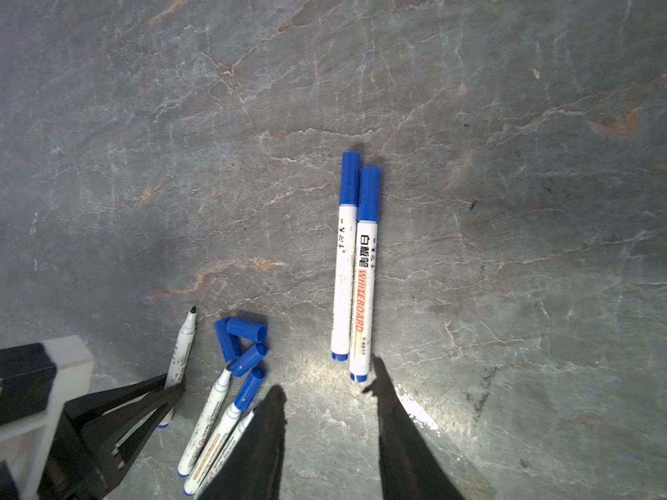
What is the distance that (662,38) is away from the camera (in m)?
0.135

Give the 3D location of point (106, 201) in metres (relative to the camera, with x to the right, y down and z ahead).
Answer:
(-0.270, -0.054, 0.329)

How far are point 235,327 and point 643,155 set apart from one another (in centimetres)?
27.7

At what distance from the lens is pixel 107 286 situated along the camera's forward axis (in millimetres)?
333

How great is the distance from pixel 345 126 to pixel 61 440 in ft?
0.964

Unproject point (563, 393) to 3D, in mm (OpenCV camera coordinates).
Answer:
(127, 74, 158)

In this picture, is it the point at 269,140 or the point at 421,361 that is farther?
the point at 269,140

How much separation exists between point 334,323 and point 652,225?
7.03 inches

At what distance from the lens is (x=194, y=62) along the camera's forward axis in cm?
26.2

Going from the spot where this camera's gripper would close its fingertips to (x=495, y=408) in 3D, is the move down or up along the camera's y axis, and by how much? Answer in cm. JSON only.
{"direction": "down", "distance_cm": 4.2}

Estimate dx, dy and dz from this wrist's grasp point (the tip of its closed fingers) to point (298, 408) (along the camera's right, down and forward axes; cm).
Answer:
(-2.7, 7.2, 13.4)

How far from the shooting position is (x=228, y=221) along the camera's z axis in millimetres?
252

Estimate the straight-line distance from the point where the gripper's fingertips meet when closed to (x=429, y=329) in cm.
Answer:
11.0

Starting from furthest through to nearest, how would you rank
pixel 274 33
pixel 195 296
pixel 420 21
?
pixel 195 296 → pixel 274 33 → pixel 420 21

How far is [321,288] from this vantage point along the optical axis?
0.216 m

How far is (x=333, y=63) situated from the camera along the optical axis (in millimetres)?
205

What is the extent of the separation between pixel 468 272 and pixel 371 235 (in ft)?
0.208

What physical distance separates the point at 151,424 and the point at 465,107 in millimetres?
337

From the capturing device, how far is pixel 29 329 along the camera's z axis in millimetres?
419

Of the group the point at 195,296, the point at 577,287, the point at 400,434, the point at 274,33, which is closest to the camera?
the point at 400,434

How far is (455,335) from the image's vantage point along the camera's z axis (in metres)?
0.179

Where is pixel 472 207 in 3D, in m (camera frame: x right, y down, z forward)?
(0.085, -0.025, 0.172)

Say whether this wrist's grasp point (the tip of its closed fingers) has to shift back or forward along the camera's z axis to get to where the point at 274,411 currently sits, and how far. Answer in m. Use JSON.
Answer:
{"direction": "back", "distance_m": 0.017}

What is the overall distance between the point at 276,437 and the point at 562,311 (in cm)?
16.3

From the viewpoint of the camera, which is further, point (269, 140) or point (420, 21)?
point (269, 140)

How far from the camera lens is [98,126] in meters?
0.331

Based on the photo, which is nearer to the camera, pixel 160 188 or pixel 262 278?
pixel 262 278
